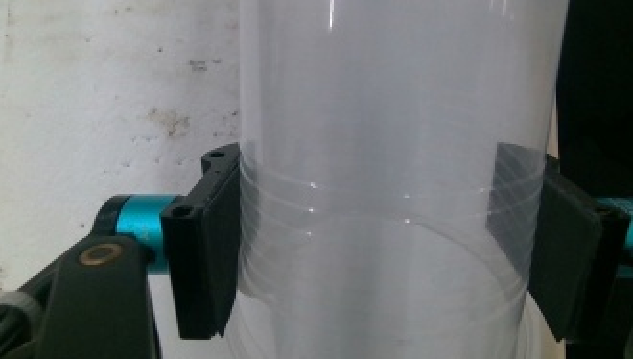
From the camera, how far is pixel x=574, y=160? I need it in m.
about 0.323m
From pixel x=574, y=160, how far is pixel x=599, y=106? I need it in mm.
about 45mm
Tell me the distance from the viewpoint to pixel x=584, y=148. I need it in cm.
about 32.1cm
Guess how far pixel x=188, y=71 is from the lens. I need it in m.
about 0.207m
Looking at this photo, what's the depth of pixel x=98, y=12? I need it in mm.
about 213mm
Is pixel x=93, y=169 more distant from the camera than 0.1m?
yes
